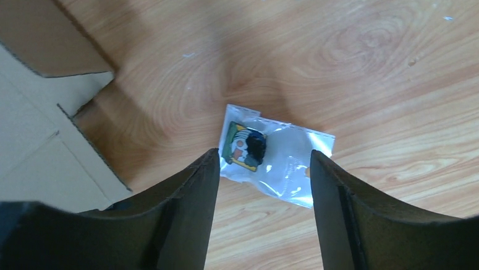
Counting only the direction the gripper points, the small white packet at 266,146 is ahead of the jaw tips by 0.01 metres.
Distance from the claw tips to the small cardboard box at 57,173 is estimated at 0.14 metres.
